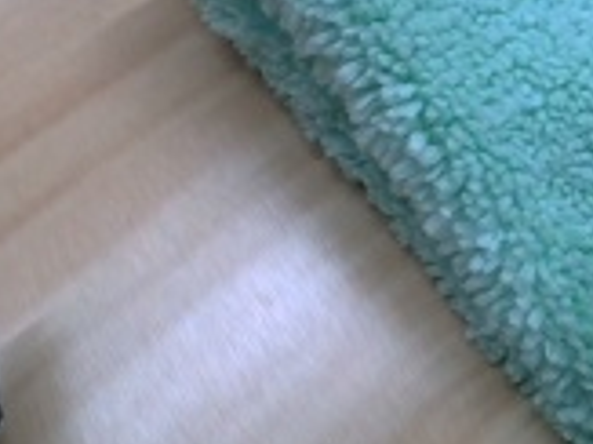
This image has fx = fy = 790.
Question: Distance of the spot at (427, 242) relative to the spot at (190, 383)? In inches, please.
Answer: About 1.5 in

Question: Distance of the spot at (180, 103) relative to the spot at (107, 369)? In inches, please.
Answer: About 1.7 in

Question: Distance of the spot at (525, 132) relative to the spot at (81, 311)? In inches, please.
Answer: About 2.5 in

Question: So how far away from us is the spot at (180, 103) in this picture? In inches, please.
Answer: About 4.9 in

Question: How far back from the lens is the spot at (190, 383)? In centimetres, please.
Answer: About 10.3 cm

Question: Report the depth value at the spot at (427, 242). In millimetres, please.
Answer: About 109 mm

